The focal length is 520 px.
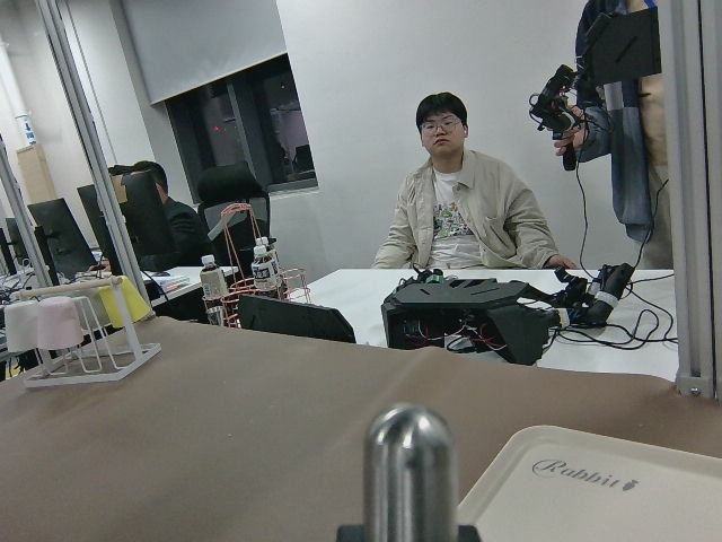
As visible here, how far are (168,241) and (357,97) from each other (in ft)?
4.840

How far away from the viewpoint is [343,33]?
287.1cm

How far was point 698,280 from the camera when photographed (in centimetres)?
49.8

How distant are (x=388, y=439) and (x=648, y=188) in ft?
4.913

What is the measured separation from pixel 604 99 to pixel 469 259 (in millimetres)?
760

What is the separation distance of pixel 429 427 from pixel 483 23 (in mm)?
2618

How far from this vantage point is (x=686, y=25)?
1.451 ft

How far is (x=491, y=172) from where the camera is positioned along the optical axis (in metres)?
2.028

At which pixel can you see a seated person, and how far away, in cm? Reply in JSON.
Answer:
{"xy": [457, 216], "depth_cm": 204.0}

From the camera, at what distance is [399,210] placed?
2243 millimetres

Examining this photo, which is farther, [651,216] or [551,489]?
[651,216]

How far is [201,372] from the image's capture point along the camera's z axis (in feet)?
2.938

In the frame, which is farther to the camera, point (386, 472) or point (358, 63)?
point (358, 63)

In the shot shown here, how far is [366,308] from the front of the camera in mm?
1357

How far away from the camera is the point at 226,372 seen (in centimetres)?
87.3

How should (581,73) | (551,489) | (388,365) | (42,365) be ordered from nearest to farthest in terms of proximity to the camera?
(551,489)
(388,365)
(42,365)
(581,73)

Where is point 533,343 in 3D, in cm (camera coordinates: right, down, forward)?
(28.7, 12.5, 87.9)

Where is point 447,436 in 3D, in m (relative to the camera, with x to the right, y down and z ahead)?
(0.021, 0.042, 0.131)
